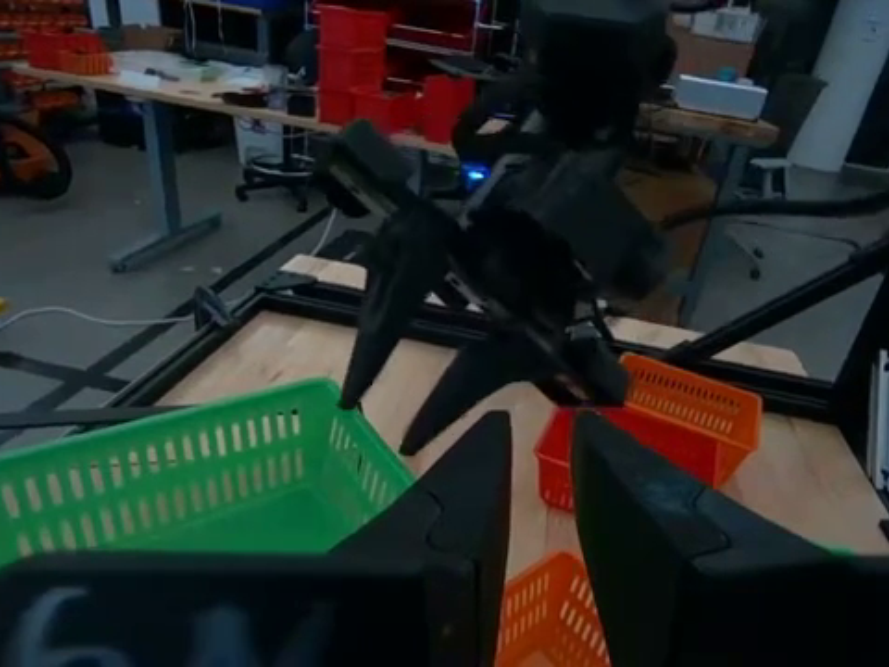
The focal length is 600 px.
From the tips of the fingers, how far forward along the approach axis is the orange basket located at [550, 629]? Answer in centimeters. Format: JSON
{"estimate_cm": 23.0}
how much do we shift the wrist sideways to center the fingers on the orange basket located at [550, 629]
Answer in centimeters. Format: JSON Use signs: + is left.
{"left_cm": -2.9}
